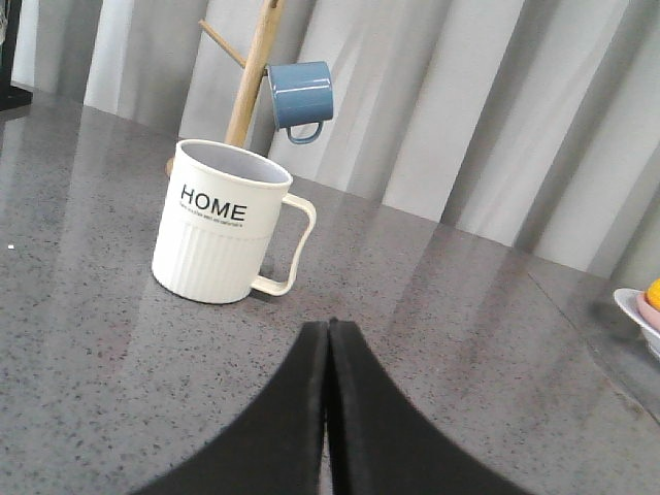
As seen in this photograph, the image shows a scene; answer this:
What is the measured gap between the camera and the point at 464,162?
770 mm

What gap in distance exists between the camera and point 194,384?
11.28 inches

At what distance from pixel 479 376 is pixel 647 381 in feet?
0.710

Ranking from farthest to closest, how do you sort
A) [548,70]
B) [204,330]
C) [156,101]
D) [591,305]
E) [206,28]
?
[156,101]
[548,70]
[591,305]
[206,28]
[204,330]

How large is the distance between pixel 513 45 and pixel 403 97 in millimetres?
161

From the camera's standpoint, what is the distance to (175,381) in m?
0.284

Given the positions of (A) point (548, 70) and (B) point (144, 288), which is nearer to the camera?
(B) point (144, 288)

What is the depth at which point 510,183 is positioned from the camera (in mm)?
758

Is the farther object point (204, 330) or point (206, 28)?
point (206, 28)

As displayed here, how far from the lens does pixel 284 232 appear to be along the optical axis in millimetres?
540

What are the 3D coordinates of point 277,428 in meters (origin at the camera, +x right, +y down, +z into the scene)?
(-0.007, 0.027, 0.071)

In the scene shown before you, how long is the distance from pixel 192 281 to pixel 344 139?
0.448 meters

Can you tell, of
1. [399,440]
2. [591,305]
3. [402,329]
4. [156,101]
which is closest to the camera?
[399,440]

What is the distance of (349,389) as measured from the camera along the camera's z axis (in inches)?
3.27

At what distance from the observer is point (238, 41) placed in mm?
689

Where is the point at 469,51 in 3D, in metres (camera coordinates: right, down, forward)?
(0.193, -0.249, 0.690)

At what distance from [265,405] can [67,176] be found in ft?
1.572

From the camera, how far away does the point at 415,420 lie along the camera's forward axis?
0.075 meters

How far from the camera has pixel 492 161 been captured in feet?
2.489

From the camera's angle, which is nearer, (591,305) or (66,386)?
(66,386)

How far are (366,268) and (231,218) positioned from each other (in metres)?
0.219

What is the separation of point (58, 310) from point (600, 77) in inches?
28.85

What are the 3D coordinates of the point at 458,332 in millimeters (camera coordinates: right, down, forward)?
(118, 87, 455)
